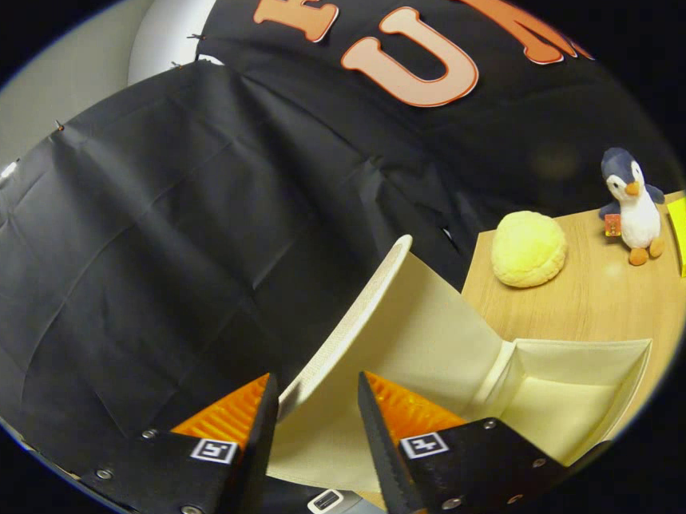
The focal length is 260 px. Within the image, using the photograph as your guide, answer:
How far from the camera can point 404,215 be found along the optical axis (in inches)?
32.53

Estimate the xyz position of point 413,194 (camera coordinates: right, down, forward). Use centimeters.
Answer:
(23.4, -23.6, 82.1)

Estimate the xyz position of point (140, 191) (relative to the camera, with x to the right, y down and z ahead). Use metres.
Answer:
(-0.533, -0.214, 0.527)

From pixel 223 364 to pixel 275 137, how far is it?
781 mm

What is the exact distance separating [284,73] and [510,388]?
1064mm

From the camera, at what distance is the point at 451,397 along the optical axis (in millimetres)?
188

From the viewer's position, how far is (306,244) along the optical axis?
0.725m

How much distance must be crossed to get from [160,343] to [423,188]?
0.910 meters

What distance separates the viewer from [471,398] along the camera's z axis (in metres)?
0.204

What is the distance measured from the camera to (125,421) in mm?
346

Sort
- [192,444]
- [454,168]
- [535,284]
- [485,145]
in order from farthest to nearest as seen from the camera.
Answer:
[454,168]
[485,145]
[535,284]
[192,444]

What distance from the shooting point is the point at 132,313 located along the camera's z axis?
454 mm

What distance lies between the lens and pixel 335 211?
79.6 centimetres

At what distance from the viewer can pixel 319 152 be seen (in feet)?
2.527

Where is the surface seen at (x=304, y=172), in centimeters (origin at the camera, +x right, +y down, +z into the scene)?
(-11.4, -30.4, 77.7)

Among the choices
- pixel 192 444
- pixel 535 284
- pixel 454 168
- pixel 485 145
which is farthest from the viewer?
pixel 454 168

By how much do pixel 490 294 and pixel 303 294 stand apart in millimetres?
468

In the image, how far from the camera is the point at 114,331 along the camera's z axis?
1.364 feet

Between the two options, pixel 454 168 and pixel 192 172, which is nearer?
pixel 192 172

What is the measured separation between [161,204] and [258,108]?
0.515 metres

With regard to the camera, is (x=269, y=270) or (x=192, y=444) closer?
(x=192, y=444)

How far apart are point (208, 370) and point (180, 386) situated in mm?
91
